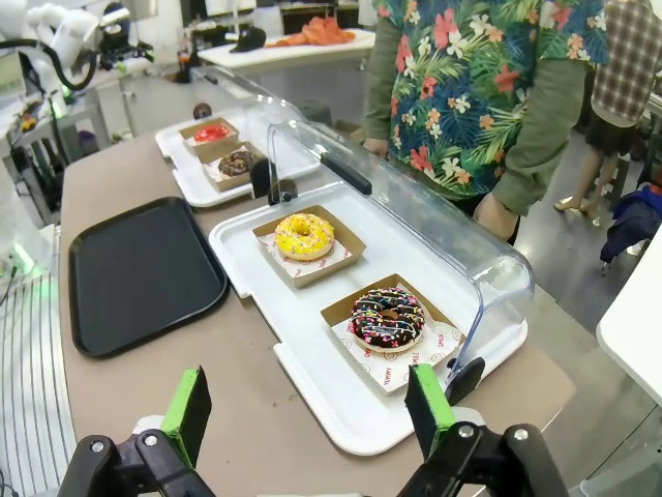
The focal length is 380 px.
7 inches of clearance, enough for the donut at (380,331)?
yes
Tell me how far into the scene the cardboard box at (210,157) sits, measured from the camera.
approx. 34 inches
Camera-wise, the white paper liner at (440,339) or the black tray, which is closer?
the white paper liner
